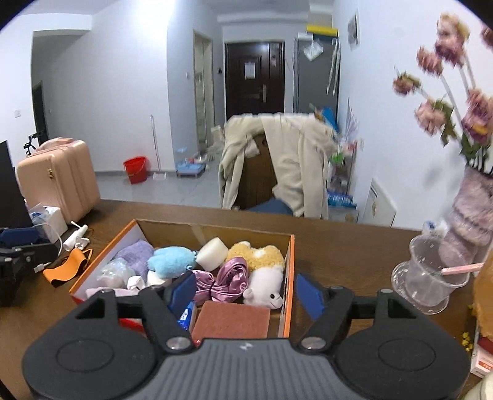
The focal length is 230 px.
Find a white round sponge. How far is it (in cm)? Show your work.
Pixel: (212, 254)
Opposite edges: (201, 266), (224, 243)
Size in the image = sqrt((224 - 201)^2 + (266 - 243)^2) = 33 px
Real size: about 5.7 cm
Distance from the camera = focal length * real size / size in the image = 230 * 5.7 / 33 = 39.7 cm
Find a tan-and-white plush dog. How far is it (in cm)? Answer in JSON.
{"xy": [261, 265], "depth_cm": 35.7}
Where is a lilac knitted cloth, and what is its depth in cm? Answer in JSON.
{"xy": [135, 252], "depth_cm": 39.2}
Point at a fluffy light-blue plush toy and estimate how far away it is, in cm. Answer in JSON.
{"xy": [171, 260], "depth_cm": 36.5}
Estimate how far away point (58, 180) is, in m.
0.448
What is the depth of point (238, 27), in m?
3.210
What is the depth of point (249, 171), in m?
1.051
